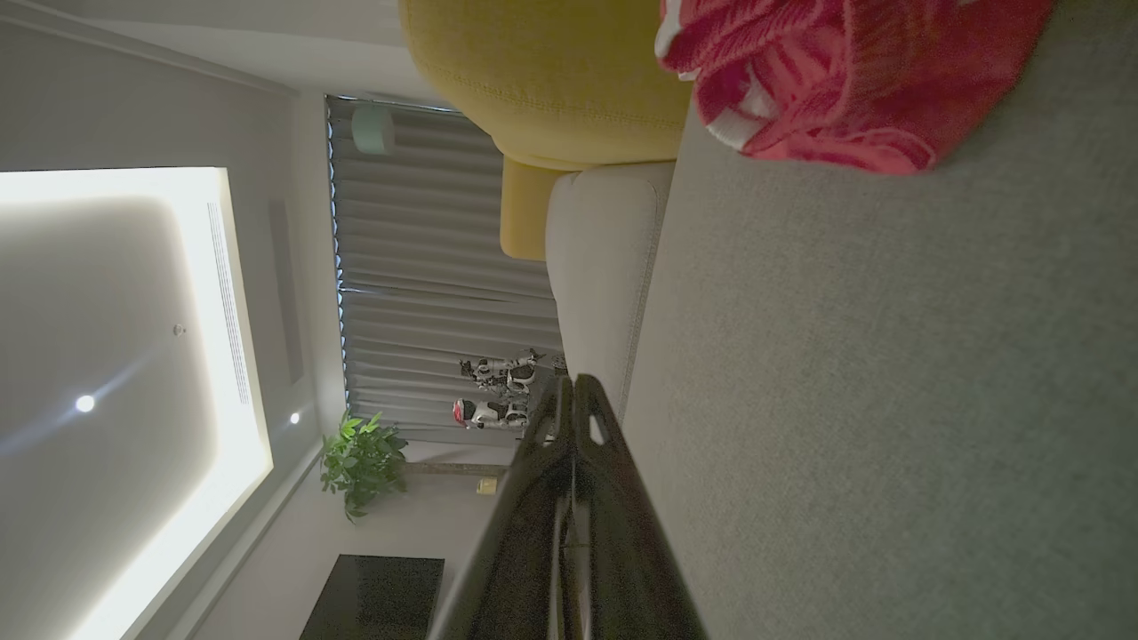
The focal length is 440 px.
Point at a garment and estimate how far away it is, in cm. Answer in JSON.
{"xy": [855, 83], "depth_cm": 10.6}
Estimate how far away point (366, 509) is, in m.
3.40
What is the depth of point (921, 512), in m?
0.13
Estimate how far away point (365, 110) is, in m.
2.87
